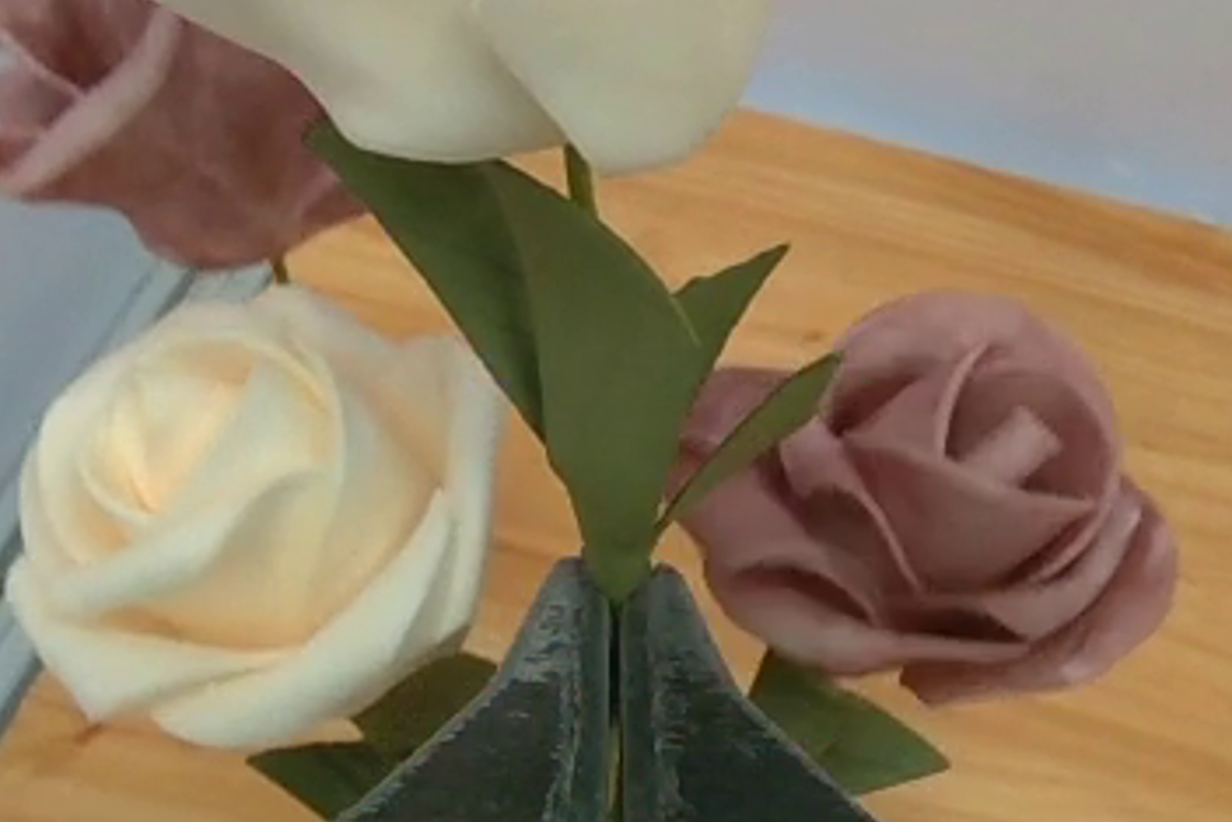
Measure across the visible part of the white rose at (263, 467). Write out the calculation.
True size: about 4.5 cm
Endpoints: (212, 741), (296, 291)
Size in the image = sqrt((296 - 212)^2 + (741 - 291)^2) = 458 px
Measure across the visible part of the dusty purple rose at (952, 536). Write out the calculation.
True size: about 3.9 cm
Endpoints: (835, 672), (1094, 374)
Size in the image = sqrt((1094 - 835)^2 + (672 - 374)^2) = 395 px
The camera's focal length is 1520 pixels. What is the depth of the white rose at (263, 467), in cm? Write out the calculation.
Depth = focal length * true size / size in the image = 1520 * 4.5 / 458 = 14.9 cm
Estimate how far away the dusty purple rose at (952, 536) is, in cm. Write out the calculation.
Depth = focal length * true size / size in the image = 1520 * 3.9 / 395 = 15.0 cm
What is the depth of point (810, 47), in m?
0.50
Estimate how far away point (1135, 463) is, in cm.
42.6
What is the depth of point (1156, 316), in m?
0.46
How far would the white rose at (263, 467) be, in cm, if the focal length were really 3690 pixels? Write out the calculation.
Depth = focal length * true size / size in the image = 3690 * 4.5 / 458 = 36.3 cm
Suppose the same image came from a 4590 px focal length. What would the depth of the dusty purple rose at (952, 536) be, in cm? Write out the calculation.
Depth = focal length * true size / size in the image = 4590 * 3.9 / 395 = 45.3 cm
